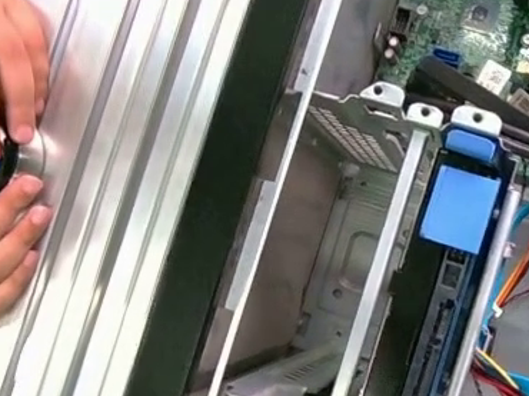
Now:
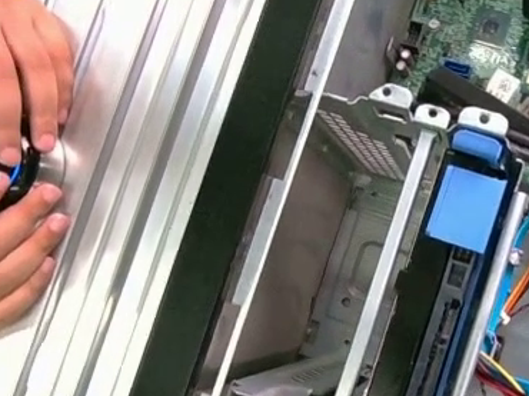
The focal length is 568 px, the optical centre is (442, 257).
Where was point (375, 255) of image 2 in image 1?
[367, 247]
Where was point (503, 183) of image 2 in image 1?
[497, 182]
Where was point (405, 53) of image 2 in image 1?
[393, 41]
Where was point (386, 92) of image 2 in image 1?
[378, 90]
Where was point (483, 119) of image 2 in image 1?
[477, 118]
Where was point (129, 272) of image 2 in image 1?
[115, 265]
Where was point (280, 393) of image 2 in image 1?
[275, 393]
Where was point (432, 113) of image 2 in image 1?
[424, 112]
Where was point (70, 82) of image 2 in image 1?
[46, 70]
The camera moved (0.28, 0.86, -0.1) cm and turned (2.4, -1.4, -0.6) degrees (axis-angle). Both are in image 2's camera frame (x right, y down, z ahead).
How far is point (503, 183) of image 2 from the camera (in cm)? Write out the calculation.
Same point in image 1: (497, 182)
Lens distortion: small
Without the rotation = (497, 182) rotated by (-2.4, 1.4, 0.6) degrees = (511, 207)
Shift in y = 207 - 183 = 24 px
Pixels from centre = 207 - 257 = -50 px
Depth = (focal length · move down - pixels from centre · move ahead) / shift = (568 · 0.86 - (-50) · (-0.1)) / 24 = (488.48 - 5) / 24 = 483.48 / 24 = 20.1 cm
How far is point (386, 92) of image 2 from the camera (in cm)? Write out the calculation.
Same point in image 1: (378, 90)
Lens distortion: small
Without the rotation = (378, 90) rotated by (-2.4, 1.4, 0.6) degrees = (394, 115)
Shift in y = 115 - 92 = 23 px
Pixels from centre = 115 - 257 = -142 px
Depth = (focal length · move down - pixels from centre · move ahead) / shift = (568 · 0.86 - (-142) · (-0.1)) / 23 = (488.48 - 14.2) / 23 = 474.28 / 23 = 20.6 cm
